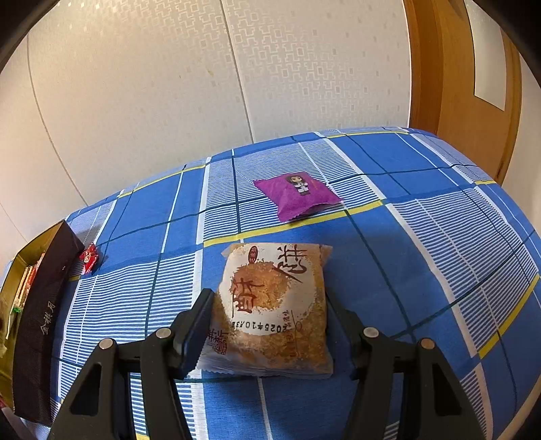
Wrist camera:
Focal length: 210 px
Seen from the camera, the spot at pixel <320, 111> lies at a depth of 0.315 metres.
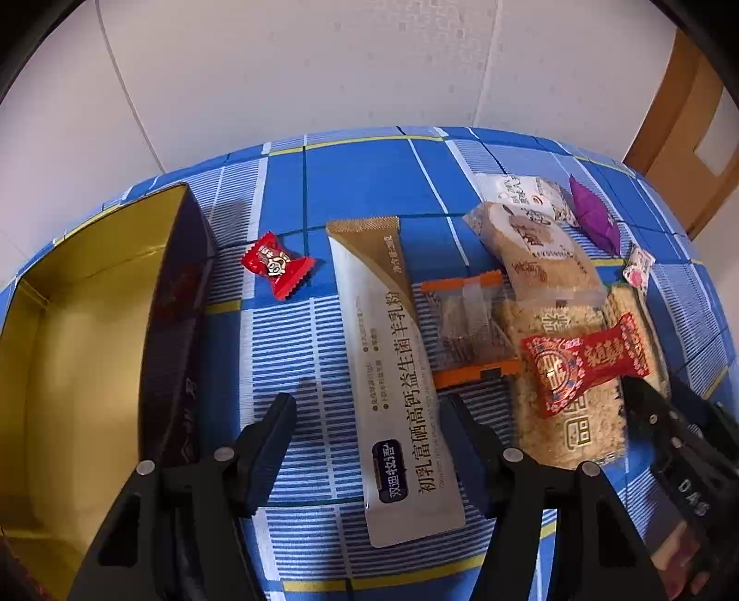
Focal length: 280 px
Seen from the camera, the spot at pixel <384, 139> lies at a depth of 0.224 metres.
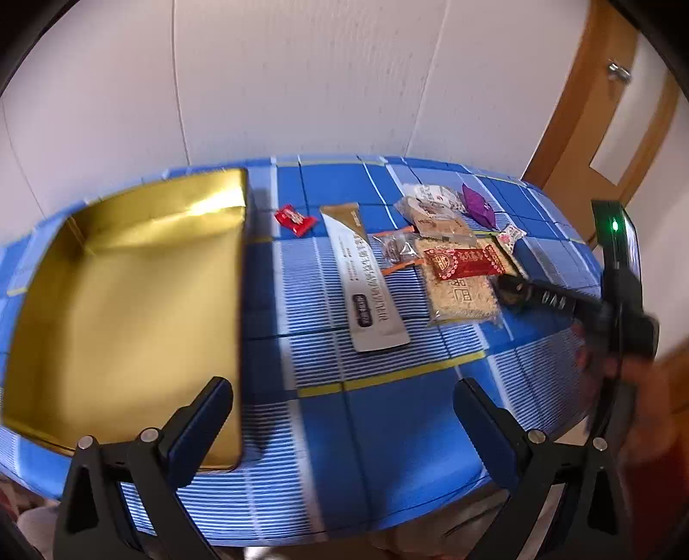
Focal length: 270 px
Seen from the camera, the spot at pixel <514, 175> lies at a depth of 0.518 metres.
